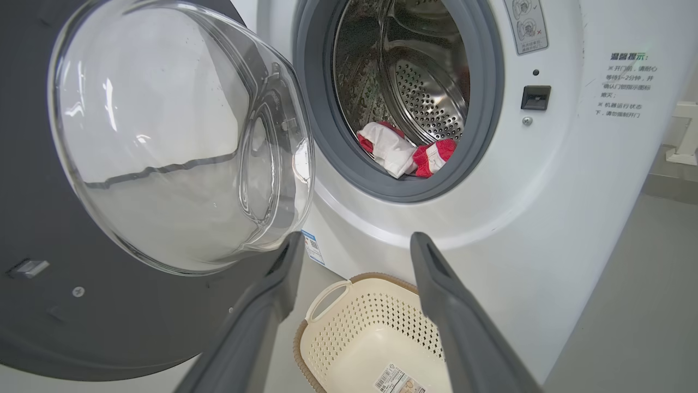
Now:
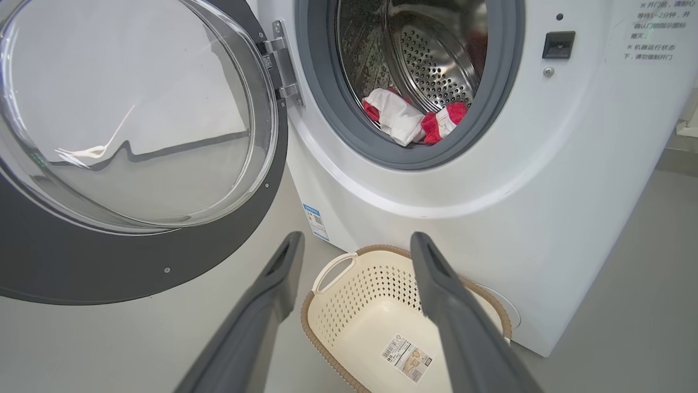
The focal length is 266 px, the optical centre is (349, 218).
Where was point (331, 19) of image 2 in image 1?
[327, 60]
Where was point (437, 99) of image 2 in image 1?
[431, 128]
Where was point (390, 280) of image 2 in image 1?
[384, 308]
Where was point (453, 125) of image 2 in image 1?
[443, 162]
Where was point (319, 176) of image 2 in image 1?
[315, 204]
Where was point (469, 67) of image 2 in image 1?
[460, 101]
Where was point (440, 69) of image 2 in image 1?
[433, 100]
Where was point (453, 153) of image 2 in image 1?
[444, 188]
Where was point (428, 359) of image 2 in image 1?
[422, 390]
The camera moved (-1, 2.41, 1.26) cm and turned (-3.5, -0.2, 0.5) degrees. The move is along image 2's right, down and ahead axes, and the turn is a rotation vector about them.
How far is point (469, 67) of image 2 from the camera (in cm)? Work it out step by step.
Match in image 1: (460, 101)
Lens distortion: small
Corrected for the turn = (460, 101) rotated by (3.5, 0.2, -0.5) degrees = (463, 80)
Parallax in y = 80 − 67 = 13 px
Pixels from centre = 80 − 218 = -138 px
Depth = (focal length × move down − pixels from centre × move ahead) ÷ parallax = (266 × 2.41 − (-138) × 1.26) ÷ 13 = (641.06 − (-173.88)) ÷ 13 = 814.94 ÷ 13 = 62.7 cm
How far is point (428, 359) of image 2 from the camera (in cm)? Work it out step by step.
Match in image 1: (422, 390)
Lens distortion: small
Corrected for the turn = (422, 390) rotated by (3.5, 0.2, -0.5) degrees = (422, 367)
Parallax in y = 367 − 359 = 8 px, too small to triangulate
Depth by eye ≈ 49.8 cm
